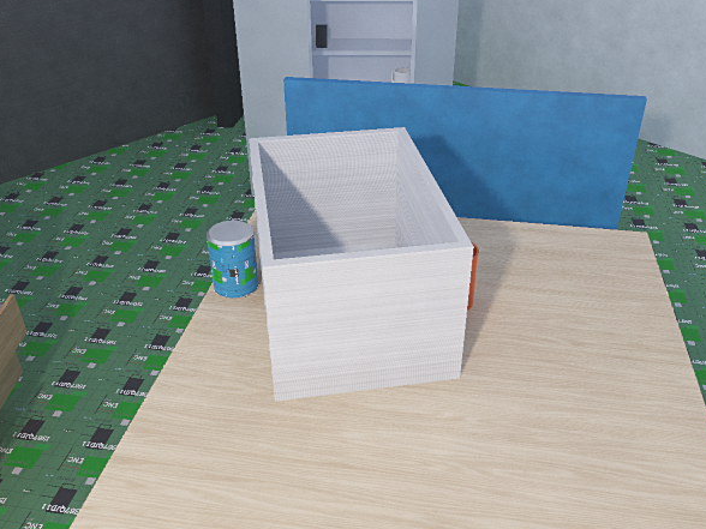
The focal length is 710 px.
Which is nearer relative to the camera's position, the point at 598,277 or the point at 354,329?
the point at 354,329

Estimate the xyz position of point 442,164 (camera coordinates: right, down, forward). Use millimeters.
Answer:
(205, -228, 1613)

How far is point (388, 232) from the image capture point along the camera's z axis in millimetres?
1281

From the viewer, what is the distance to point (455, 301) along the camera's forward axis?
91.9 cm

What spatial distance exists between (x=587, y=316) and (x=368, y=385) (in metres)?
0.385

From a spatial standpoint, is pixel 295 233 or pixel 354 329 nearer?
pixel 354 329

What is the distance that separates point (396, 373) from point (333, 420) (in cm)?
11.0

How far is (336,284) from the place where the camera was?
34.37 inches

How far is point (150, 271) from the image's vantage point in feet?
8.238

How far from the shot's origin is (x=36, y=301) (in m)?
2.368

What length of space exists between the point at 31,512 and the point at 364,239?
1078 mm

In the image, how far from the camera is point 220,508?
822 mm

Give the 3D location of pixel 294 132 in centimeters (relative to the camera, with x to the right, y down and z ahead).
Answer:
(-13.4, -30.5, 163.2)

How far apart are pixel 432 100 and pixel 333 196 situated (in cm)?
44.4

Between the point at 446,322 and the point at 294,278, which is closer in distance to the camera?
the point at 294,278

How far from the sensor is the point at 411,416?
3.077 feet

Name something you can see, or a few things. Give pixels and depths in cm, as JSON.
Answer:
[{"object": "can", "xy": [233, 259], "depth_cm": 111.0}]

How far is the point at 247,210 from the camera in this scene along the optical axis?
2.872 m
